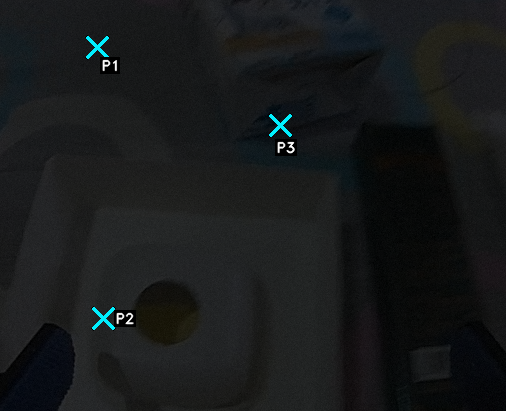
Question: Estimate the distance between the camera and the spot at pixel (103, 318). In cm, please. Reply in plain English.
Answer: The depth is 14.9 cm.

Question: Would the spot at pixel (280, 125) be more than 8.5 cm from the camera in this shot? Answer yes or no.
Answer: yes

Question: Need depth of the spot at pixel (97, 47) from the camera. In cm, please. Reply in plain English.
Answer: 22.0 cm, roughly.

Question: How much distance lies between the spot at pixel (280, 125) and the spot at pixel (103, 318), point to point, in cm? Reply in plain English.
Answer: I'd say 10.4 cm.

